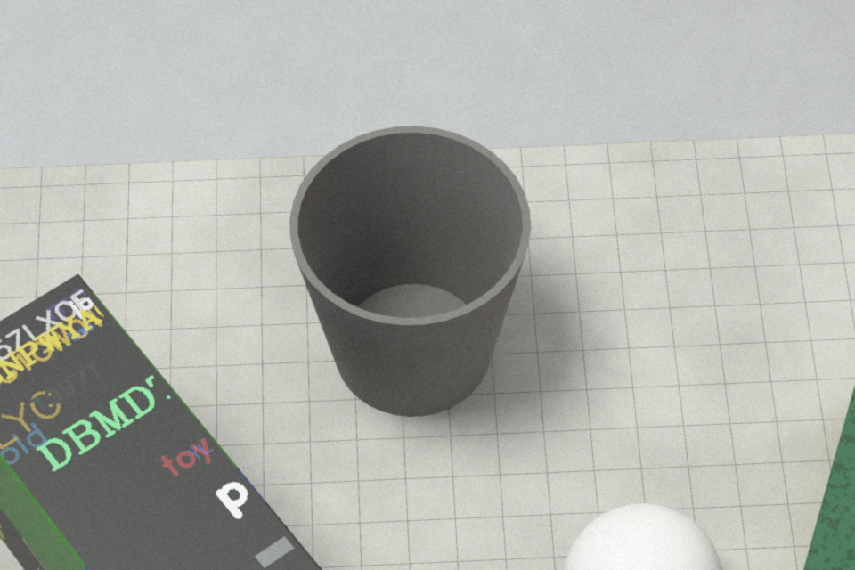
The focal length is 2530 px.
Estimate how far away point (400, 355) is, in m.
0.908
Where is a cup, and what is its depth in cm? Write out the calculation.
Pixel: (411, 259)
Opposite edges: (374, 130), (473, 391)
Span in the image = √((473 − 374)² + (391 − 130)²) = 279 px
Actual span ≈ 10.8 cm
Distance from the camera = focal length × actual span / span in the image = 2530 × 10.8 / 279 = 97.9 cm
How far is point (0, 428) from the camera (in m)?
0.843
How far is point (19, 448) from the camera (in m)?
0.839
